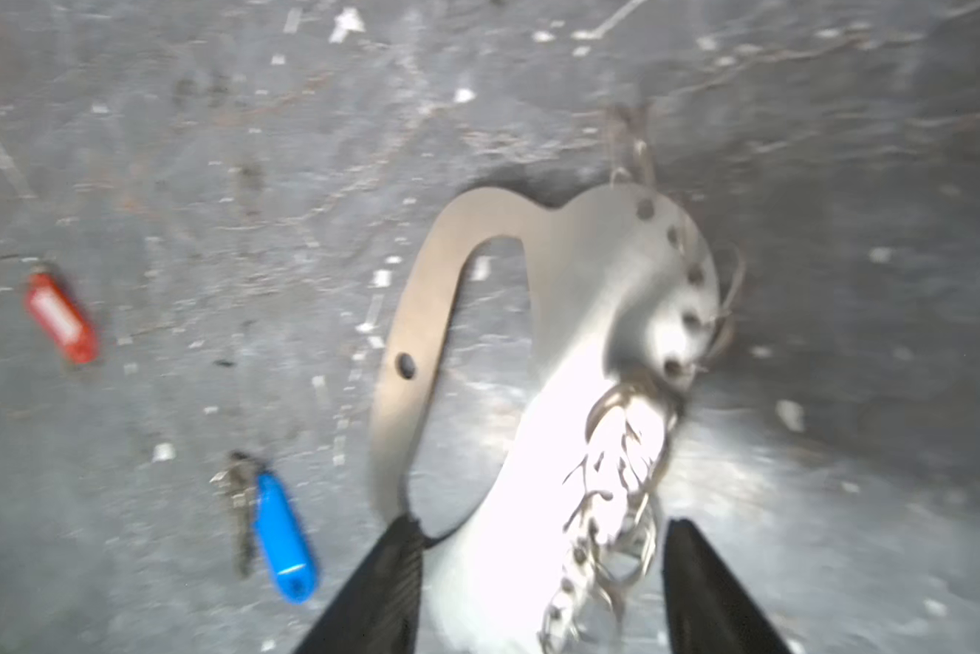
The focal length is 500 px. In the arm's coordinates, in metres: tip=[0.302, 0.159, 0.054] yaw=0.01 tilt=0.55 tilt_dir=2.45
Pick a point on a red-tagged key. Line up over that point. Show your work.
Red-tagged key: pixel (54, 309)
Where the gripper would land: (599, 446)
Gap right in the image ≈ -0.271 m
Gap up in the image ≈ 0.011 m
Image right, in the arm's axes = (cos(yaw), sin(yaw)) = (cos(0.01), sin(0.01)) = (1.000, 0.010)
Image up, in the arm's axes = (-sin(yaw), cos(yaw)) = (-0.010, 1.000)
Move = gap right × image right + gap up × image up = -0.271 × (1.000, 0.010) + 0.011 × (-0.010, 1.000) = (-0.271, 0.008) m
Target = tip + move = (0.302, 0.159) + (-0.271, 0.008) = (0.031, 0.167) m
Length of the move = √((-0.271)² + 0.008²) = 0.271 m
Lined up to begin with (within 0.02 m)? 0.271 ≥ 0.02, so no
